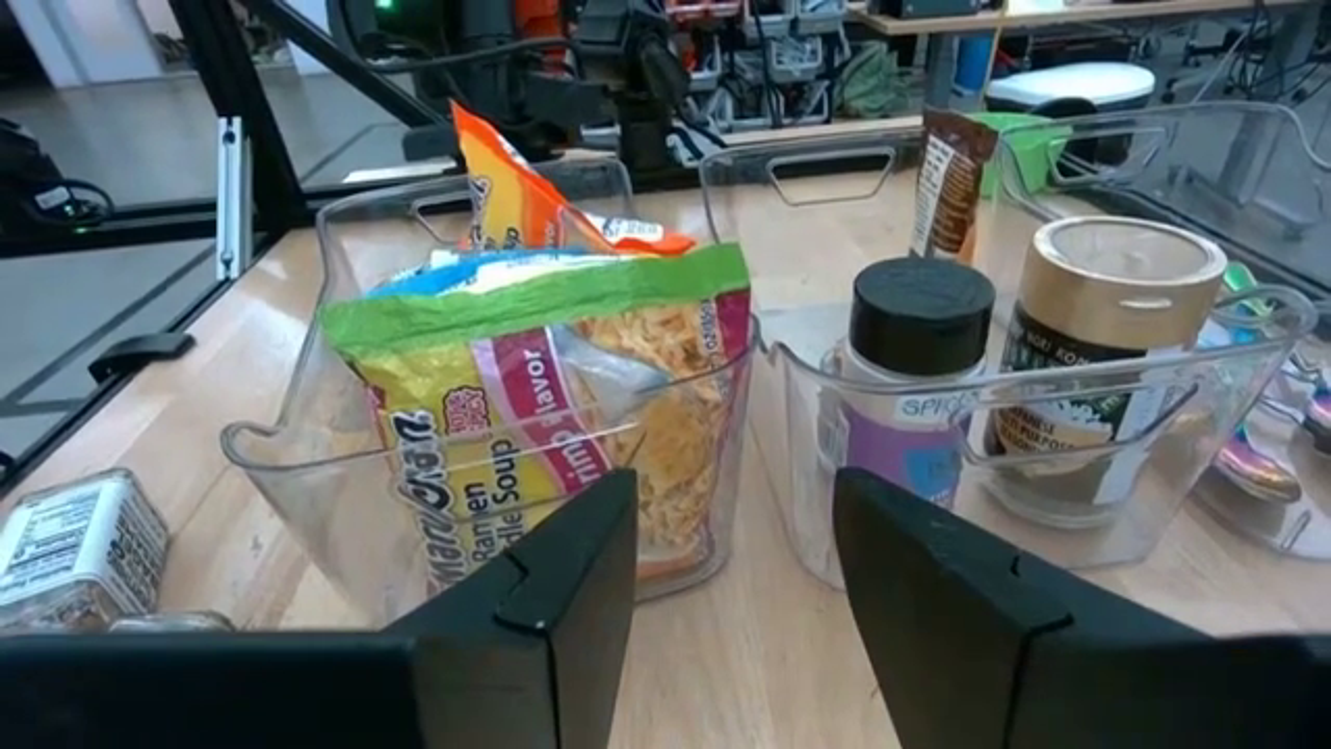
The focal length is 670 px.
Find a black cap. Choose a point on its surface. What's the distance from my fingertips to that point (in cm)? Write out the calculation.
Where the fingertips would meet: pixel (734, 493), depth ≈ 10.9 cm
Black cap: pixel (922, 308), depth ≈ 21.0 cm
Forward = object depth - fingertip depth = 21.0 - 10.9 = 10.1 cm
Right of the fingertips ≈ 6.9 cm
Down from the fingertips ≈ -4.0 cm
Total distance = √(forward² + right² + down²) = √(10.1² + 6.9² + (-4.0)²) = 12.9 cm
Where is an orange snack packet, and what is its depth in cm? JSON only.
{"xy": [525, 217], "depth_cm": 30.1}
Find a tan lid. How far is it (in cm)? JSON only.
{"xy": [1119, 277], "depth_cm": 21.7}
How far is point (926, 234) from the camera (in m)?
0.381
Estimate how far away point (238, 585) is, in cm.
28.9
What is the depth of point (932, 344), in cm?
21.0
